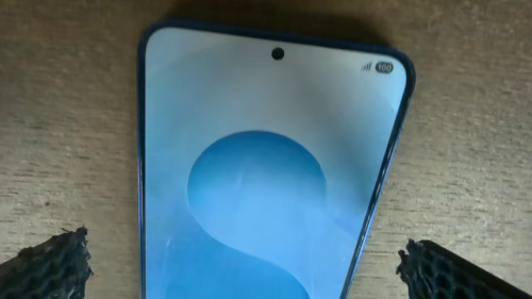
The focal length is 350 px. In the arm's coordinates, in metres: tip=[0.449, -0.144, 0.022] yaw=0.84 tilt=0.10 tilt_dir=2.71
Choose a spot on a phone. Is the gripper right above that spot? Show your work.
Phone: at (263, 186)
Going straight down, the gripper lands at: (251, 220)
Offset right in the image ≈ 0.004 m
Offset up in the image ≈ 0.013 m
Image right, in the arm's axes = (cos(yaw), sin(yaw)) = (cos(0.84), sin(0.84)) = (0.667, 0.745)
Image up, in the arm's axes = (-sin(yaw), cos(yaw)) = (-0.745, 0.667)
Move = offset right · image right + offset up · image up = 0.004 · (0.667, 0.745) + 0.013 · (-0.745, 0.667) = (-0.007, 0.012) m
Target = tip + move = (0.449, -0.144) + (-0.007, 0.012) = (0.442, -0.132) m
Length of the move = √((-0.007)² + 0.012²) = 0.014 m
Lined up (within 0.02 m)? 0.014 < 0.02, so yes
